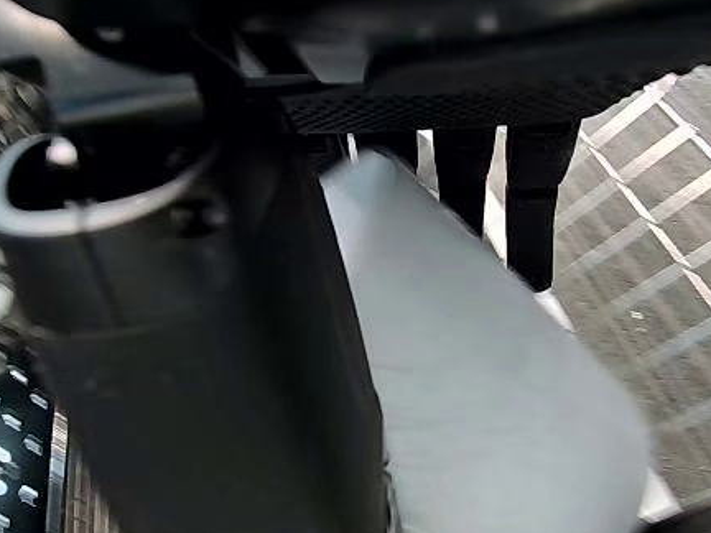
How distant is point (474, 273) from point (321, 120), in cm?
I'd say 4.8 cm.
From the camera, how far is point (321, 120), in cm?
7.5 cm or so.
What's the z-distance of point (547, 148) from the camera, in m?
Estimated at 0.115 m.
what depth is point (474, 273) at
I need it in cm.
It's about 10.5 cm away.
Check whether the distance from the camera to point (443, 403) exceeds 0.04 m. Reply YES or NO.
YES.
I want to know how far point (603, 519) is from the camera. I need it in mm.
Point (603, 519) sits about 112 mm away.
